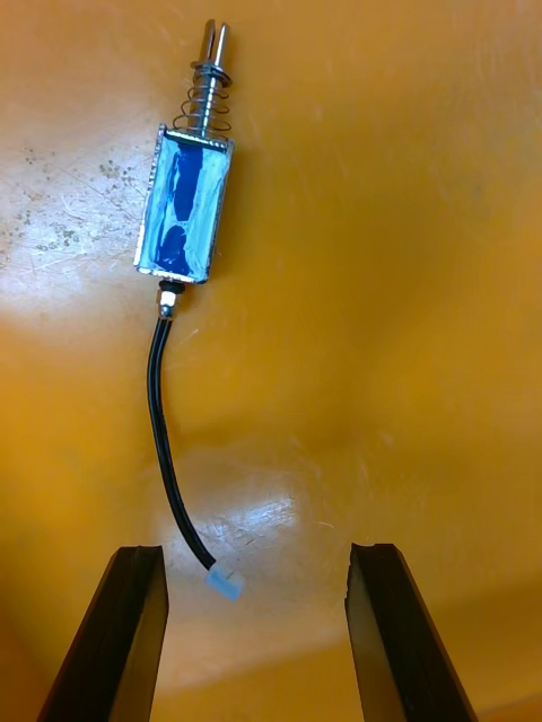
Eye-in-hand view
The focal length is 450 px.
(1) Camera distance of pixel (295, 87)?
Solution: Approx. 9.8 centimeters.
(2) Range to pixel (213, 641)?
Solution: Approx. 14.2 centimeters.
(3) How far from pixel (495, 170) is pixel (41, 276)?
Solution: Approx. 11.2 centimeters.
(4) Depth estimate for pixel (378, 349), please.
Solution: Approx. 11.7 centimeters.
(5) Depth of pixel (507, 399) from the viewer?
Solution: Approx. 12.3 centimeters.
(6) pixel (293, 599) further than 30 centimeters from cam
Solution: No.
